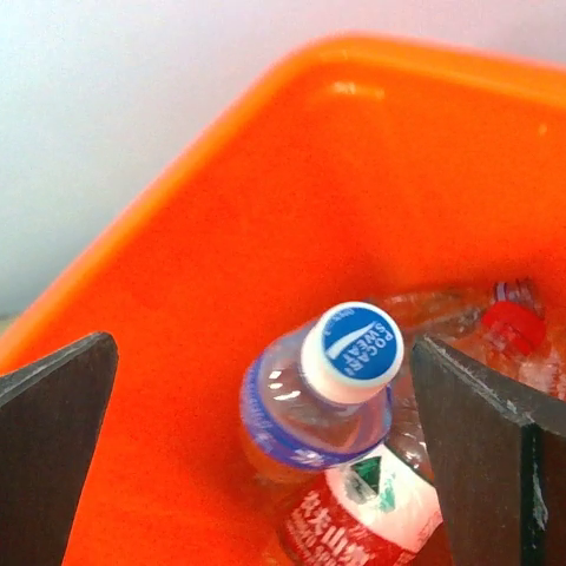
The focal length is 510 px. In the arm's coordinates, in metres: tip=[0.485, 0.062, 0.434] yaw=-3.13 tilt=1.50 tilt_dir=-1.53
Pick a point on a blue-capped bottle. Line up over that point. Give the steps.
Blue-capped bottle: at (316, 419)
Going straight down, the gripper lands at: (395, 477)
Error right in the image ≈ -0.022 m
Error up in the image ≈ 0.015 m
Image right, in the arm's axes = (cos(yaw), sin(yaw)) = (cos(-3.13), sin(-3.13)) = (-1.000, -0.012)
Image up, in the arm's axes = (-sin(yaw), cos(yaw)) = (0.012, -1.000)
Move = error right × image right + error up × image up = -0.022 × (-1.000, -0.012) + 0.015 × (0.012, -1.000) = (0.022, -0.015) m
Target = tip + move = (0.485, 0.062) + (0.022, -0.015) = (0.507, 0.047) m
Length of the move = √(0.022² + (-0.015)²) = 0.027 m
Already lined up (within 0.02 m)? 0.027 ≥ 0.02, so no
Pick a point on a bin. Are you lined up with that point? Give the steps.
Bin: at (410, 165)
Going straight down, the gripper lands at: (395, 477)
Error right in the image ≈ 0.043 m
Error up in the image ≈ 0.171 m
Image right, in the arm's axes = (cos(yaw), sin(yaw)) = (cos(-3.13), sin(-3.13)) = (-1.000, -0.012)
Image up, in the arm's axes = (-sin(yaw), cos(yaw)) = (0.012, -1.000)
Move = error right × image right + error up × image up = 0.043 × (-1.000, -0.012) + 0.171 × (0.012, -1.000) = (-0.041, -0.172) m
Target = tip + move = (0.485, 0.062) + (-0.041, -0.172) = (0.444, -0.110) m
Length of the move = √((-0.041)² + (-0.172)²) = 0.177 m
Lined up (within 0.02 m)? 0.177 ≥ 0.02, so no
